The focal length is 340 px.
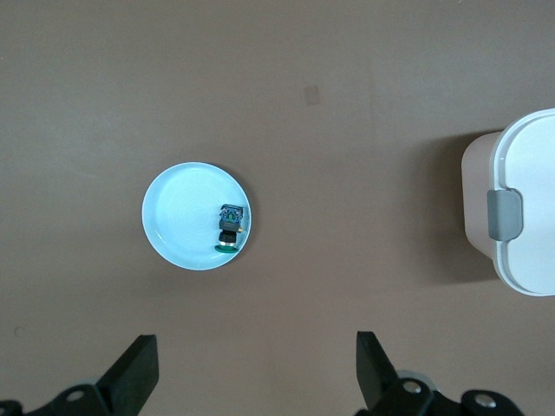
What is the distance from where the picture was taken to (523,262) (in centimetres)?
41.9

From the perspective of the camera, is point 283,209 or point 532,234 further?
point 283,209

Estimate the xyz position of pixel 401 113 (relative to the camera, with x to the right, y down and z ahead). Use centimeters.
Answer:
(19.6, -15.8, 54.0)

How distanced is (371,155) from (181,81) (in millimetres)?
332

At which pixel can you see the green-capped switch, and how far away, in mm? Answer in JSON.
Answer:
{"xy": [230, 226], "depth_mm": 550}

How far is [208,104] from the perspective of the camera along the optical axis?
54.6 centimetres

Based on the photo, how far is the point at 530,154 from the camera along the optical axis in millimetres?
397

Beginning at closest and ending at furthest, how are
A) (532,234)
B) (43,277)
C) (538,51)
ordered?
(532,234) → (538,51) → (43,277)

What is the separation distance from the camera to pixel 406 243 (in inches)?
22.72

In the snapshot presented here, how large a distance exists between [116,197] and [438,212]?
0.55 meters

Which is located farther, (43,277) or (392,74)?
(43,277)

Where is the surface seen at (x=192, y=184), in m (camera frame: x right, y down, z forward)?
(-0.148, -0.047, 0.568)

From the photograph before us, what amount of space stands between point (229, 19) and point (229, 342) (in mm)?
552

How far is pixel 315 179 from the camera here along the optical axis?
0.56 meters

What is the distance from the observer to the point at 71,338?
0.63 m

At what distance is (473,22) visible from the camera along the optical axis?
51.4cm

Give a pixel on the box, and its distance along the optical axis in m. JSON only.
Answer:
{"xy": [520, 208], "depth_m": 0.407}

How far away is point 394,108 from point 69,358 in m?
0.74

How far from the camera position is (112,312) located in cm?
61.5
